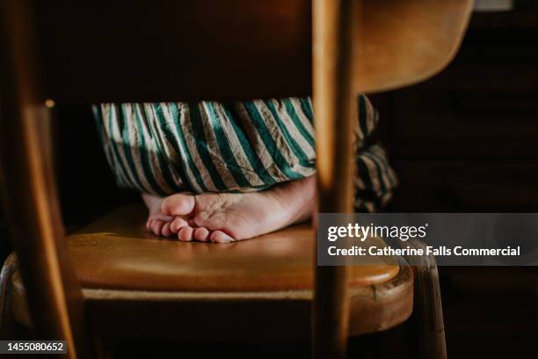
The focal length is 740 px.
Estimate how far from the lens pixel x=34, y=199 is.
57.8 cm

Tell me if the striped clothing is beyond 200 cm from the camera.
no

Which is the closer of the two, pixel x=20, y=206 or pixel x=500, y=262?
pixel x=20, y=206

How far off is pixel x=2, y=190 from whoever took this picture?
58.1 cm

Now find how far pixel x=20, y=206 is from the striped clothing @ x=230, y=146.
24.7 cm

